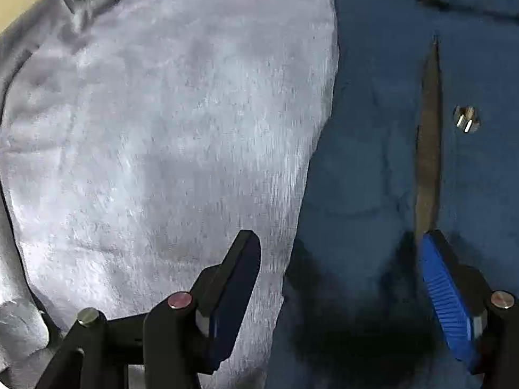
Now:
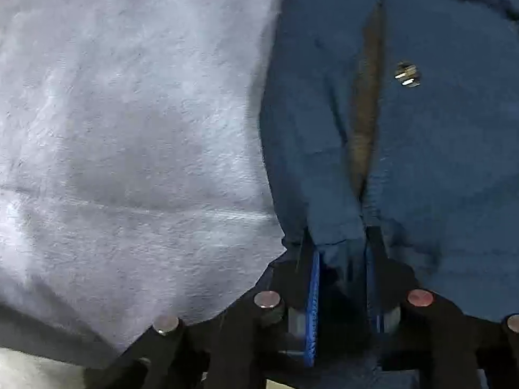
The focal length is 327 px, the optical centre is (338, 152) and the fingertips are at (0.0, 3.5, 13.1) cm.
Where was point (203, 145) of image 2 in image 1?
[277, 204]
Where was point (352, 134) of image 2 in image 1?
[416, 186]
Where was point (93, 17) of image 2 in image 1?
[159, 88]
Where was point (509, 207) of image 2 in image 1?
out of view
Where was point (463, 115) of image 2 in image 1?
out of view
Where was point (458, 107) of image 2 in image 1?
out of view
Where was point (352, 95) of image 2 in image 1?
[414, 146]
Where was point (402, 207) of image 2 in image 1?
[472, 252]
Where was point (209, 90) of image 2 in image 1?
[278, 151]
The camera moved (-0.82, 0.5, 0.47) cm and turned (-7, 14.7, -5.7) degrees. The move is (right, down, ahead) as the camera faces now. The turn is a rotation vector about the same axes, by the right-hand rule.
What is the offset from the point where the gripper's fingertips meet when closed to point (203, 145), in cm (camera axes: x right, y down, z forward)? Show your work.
Match in image 1: (277, 204)
Lens distortion: too large to triangulate
Depth by eye ≈ 13.6 cm
Right of the camera ≈ -6.0 cm
Down from the camera ≈ -0.3 cm
From the fingertips = (right, down, depth) - fingertips = (-6.0, -0.3, 13.6) - (0.0, 3.5, 13.1) = (-6.0, -3.8, 0.5) cm
Between the fingers? no
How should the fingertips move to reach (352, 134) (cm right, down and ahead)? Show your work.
Match in image 1: (416, 186)
Lens distortion: too large to triangulate
Depth by eye ≈ 13.9 cm
Right of the camera = (x - centre x) · depth / focal length = (352 - 338) · 13.9 / 327 = 0.6 cm
Down from the camera = (y - centre y) · depth / focal length = (134 - 152) · 13.9 / 327 = -0.8 cm
From the fingertips = (right, down, depth) - fingertips = (0.6, -0.8, 13.9) - (0.0, 3.5, 13.1) = (0.6, -4.3, 0.8) cm
Between the fingers? no
